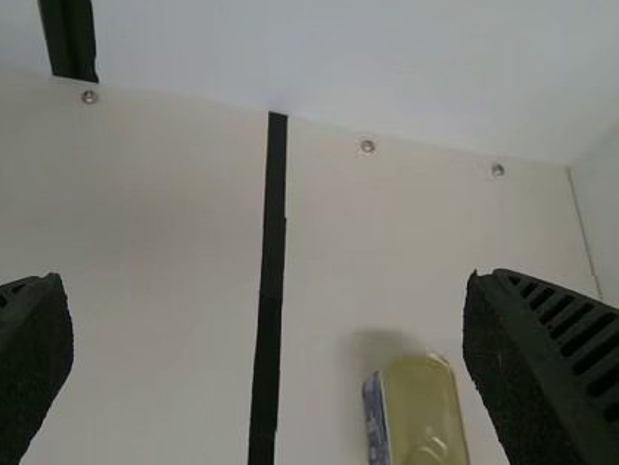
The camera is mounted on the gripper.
Q1. Depth of the gold-lidded tin at pixel 428,422 from the viewer?
A1. 385 millimetres.

Q2. What's the z-distance of the point at 579,433 from the camera?
A2. 70 millimetres.

Q3. How far off is the point at 307,22 from whoever took this picture?
A3. 465 millimetres.

Q4. What's the depth to the point at 111,36?
A4. 477 millimetres.

